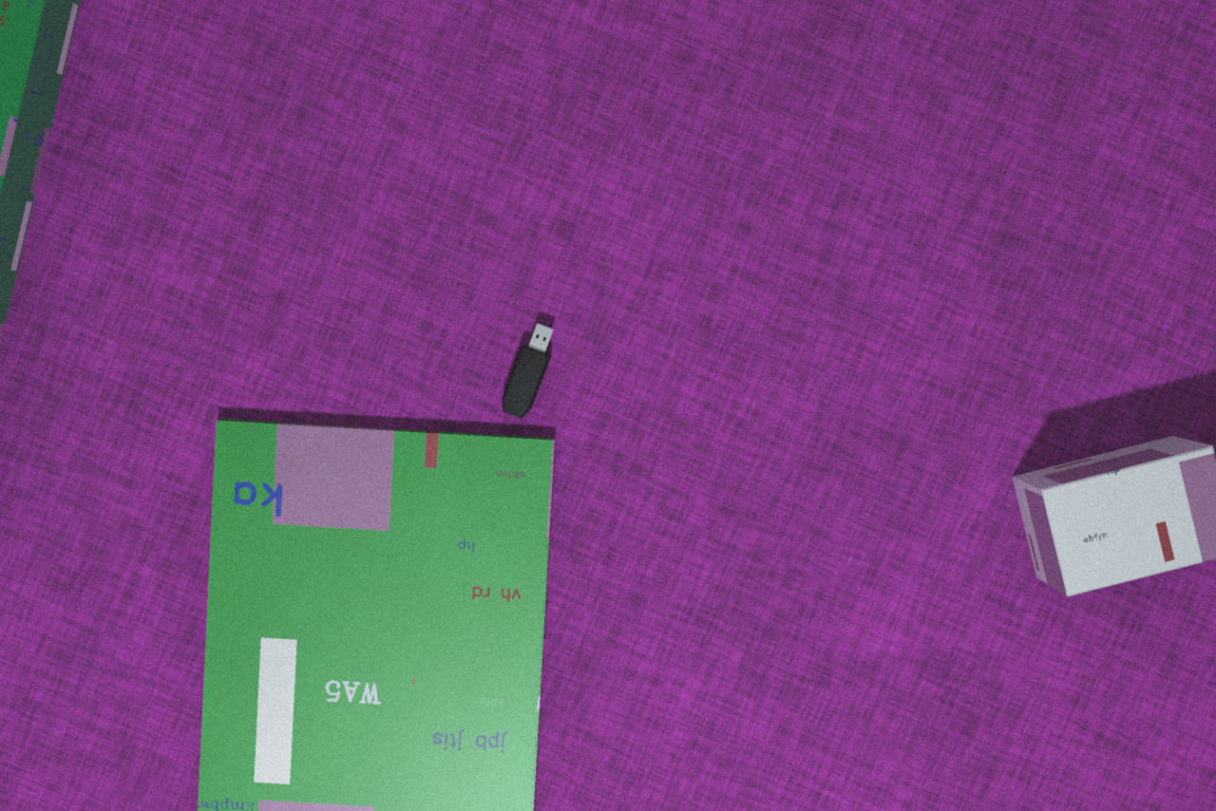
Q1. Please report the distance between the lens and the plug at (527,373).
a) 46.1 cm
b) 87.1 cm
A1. b) 87.1 cm

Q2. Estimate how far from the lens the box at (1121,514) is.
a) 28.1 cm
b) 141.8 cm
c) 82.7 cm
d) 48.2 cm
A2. c) 82.7 cm

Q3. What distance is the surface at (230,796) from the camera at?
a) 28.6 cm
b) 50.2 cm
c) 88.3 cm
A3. c) 88.3 cm

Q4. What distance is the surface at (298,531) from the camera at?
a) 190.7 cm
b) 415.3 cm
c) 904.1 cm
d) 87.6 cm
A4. d) 87.6 cm

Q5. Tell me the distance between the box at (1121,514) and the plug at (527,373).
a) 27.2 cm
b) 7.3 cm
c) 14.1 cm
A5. a) 27.2 cm

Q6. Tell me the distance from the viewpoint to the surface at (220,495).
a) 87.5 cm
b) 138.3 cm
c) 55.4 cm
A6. a) 87.5 cm

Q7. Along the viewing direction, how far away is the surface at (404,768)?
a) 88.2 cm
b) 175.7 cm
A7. a) 88.2 cm

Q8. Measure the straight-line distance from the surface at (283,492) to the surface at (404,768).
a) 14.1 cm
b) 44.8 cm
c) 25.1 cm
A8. a) 14.1 cm

